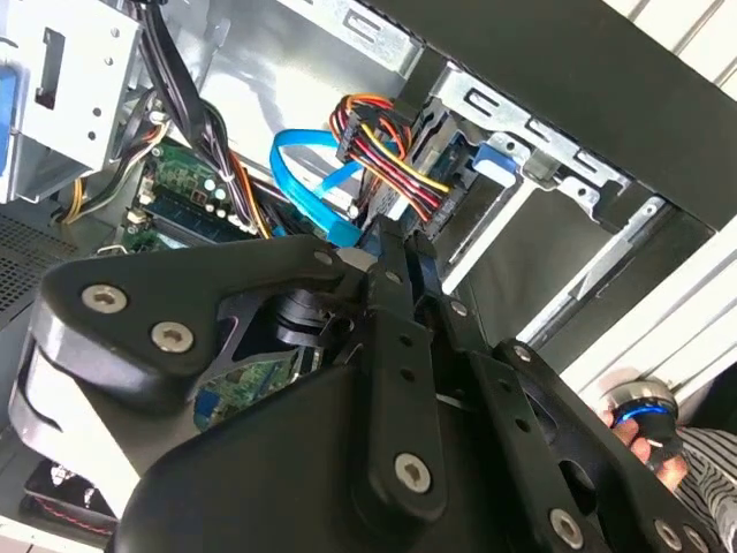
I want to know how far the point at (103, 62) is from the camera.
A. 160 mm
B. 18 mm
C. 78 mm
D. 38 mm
A
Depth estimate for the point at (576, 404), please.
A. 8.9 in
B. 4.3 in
B
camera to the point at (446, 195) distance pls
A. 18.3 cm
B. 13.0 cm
A
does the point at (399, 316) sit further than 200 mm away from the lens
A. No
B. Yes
A
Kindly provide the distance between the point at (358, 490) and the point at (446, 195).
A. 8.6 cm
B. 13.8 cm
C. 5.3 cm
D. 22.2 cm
B
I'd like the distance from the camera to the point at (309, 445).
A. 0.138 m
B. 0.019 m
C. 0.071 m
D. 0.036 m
C
